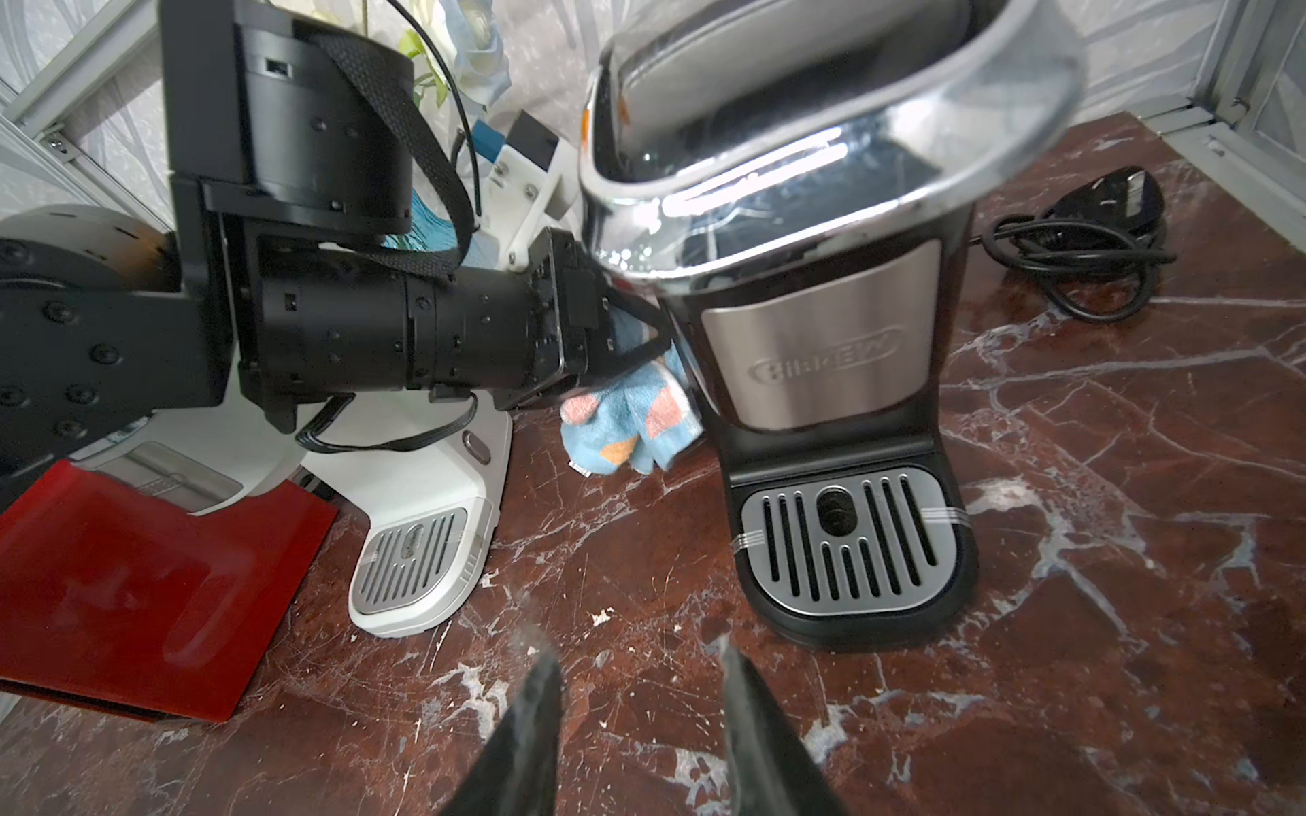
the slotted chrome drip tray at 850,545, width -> 6.7cm.
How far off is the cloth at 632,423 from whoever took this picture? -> 26.6cm.
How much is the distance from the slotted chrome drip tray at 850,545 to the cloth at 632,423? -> 13.0cm.
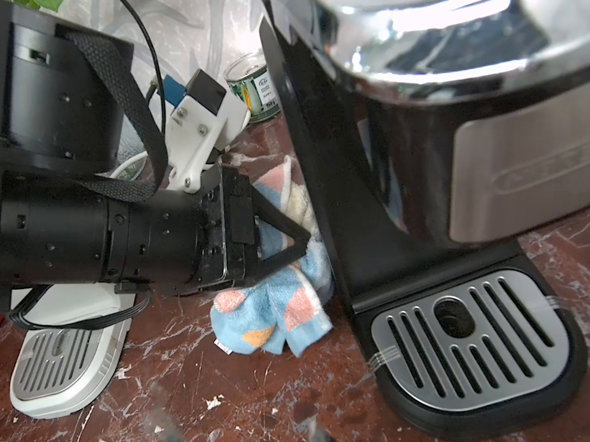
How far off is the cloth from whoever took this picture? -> 25.6cm.
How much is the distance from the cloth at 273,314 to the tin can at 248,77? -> 33.5cm.
